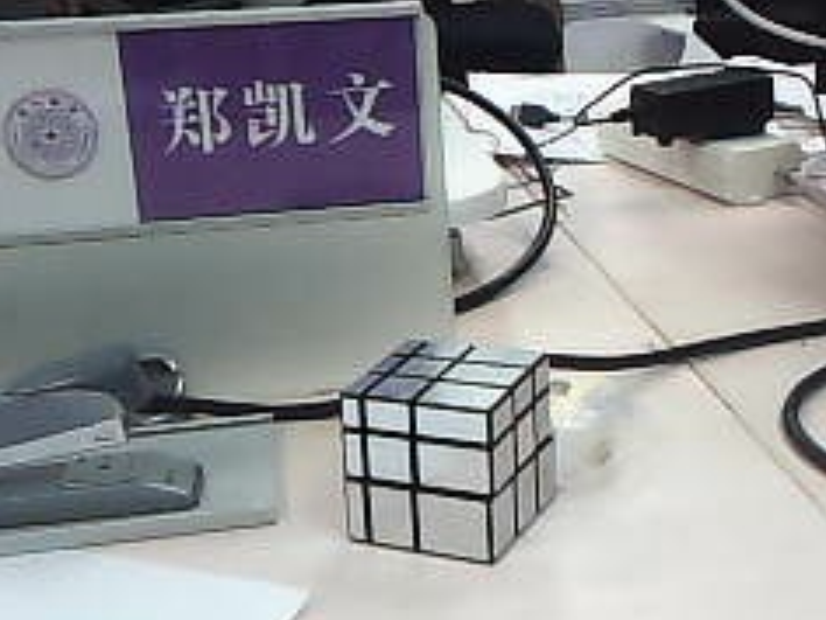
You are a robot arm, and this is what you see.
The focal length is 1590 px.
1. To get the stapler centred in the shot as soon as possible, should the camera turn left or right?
Left.
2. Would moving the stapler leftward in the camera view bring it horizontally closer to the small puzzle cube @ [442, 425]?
No.
